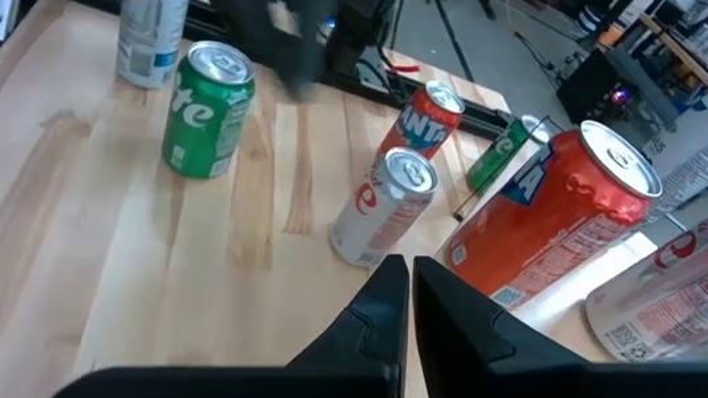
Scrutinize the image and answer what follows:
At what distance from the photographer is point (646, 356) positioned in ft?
0.93

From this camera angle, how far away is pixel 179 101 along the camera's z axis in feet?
1.22

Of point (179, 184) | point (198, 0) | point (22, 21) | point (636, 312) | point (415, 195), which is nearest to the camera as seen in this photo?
point (636, 312)

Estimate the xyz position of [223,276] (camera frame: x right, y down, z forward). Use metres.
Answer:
(-0.113, 0.067, 0.382)

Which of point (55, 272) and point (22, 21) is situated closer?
point (55, 272)

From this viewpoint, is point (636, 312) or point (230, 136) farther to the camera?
point (230, 136)

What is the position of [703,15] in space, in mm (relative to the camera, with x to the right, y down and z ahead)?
(2655, -1399, 3134)

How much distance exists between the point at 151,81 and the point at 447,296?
48.3 cm

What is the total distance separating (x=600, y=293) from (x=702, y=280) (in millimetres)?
73

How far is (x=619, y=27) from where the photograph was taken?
13.338ft

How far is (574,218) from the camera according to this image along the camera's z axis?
0.22 meters

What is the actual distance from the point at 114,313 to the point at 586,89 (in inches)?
151.53

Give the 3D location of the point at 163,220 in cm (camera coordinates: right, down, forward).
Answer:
(-16.8, 1.9, 39.3)

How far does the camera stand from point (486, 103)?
0.86 m

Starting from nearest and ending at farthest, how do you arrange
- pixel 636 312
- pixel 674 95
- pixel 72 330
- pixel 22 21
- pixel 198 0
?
pixel 636 312
pixel 72 330
pixel 22 21
pixel 198 0
pixel 674 95

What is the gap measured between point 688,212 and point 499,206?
12.495 feet

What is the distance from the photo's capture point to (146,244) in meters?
0.37

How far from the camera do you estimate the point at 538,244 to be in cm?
23.4

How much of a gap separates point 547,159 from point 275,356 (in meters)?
0.26

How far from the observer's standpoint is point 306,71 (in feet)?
0.62

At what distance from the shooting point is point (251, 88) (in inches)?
15.04

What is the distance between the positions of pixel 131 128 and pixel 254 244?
17.2 cm

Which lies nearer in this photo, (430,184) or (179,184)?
(430,184)
